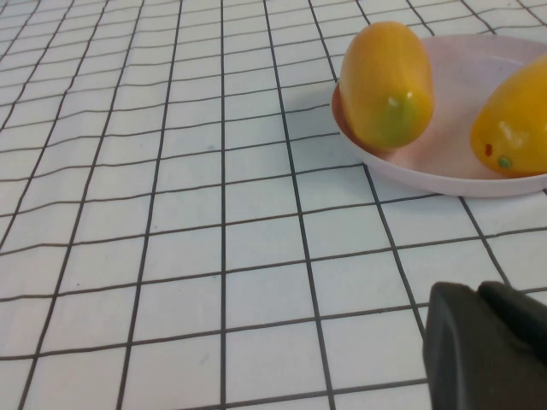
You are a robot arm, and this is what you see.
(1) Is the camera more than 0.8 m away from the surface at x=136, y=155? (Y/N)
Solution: N
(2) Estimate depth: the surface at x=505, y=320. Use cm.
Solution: 9.3 cm, roughly.
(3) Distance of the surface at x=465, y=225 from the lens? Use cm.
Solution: Depth: 29.8 cm.
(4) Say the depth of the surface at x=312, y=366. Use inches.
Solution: Estimated at 9.7 in.
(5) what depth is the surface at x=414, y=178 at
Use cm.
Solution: I'd say 31.2 cm.
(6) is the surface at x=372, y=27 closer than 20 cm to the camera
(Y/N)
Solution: N
